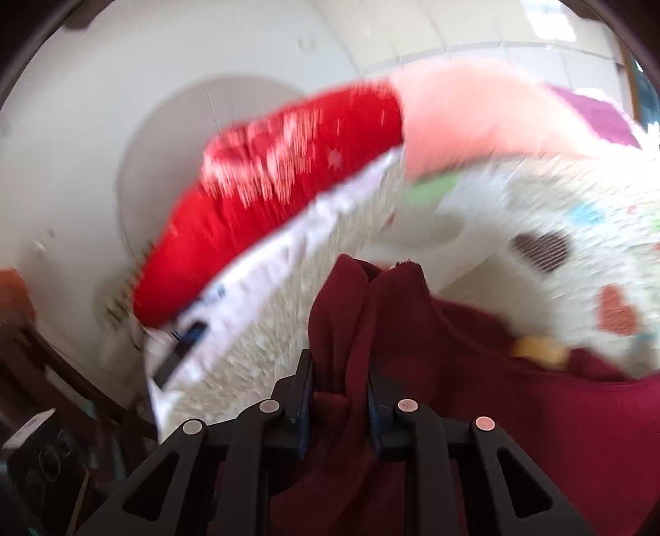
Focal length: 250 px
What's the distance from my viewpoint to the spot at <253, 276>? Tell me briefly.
The spot at <253, 276> lies at roughly 47.2 cm from the camera.
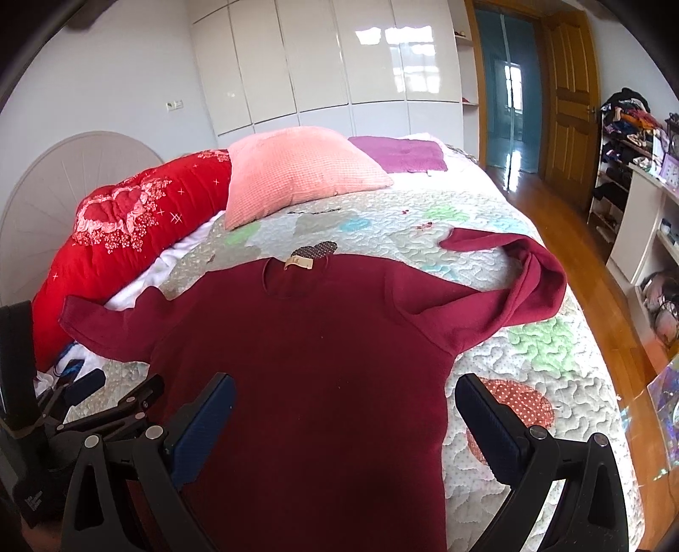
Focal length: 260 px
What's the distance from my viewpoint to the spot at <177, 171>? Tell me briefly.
The spot at <177, 171> lies at roughly 59.8 cm from the camera.
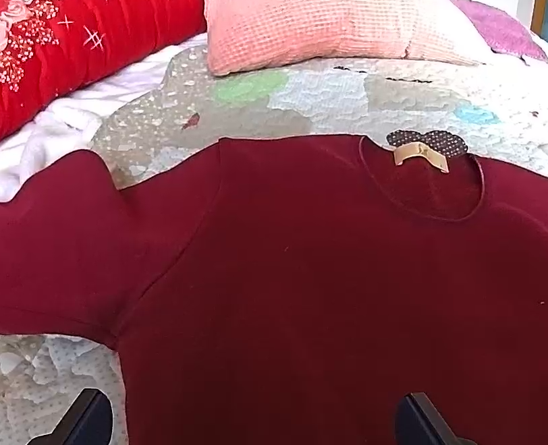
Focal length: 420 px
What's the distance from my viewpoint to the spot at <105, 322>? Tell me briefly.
The spot at <105, 322> lies at roughly 20.1 cm from the camera.
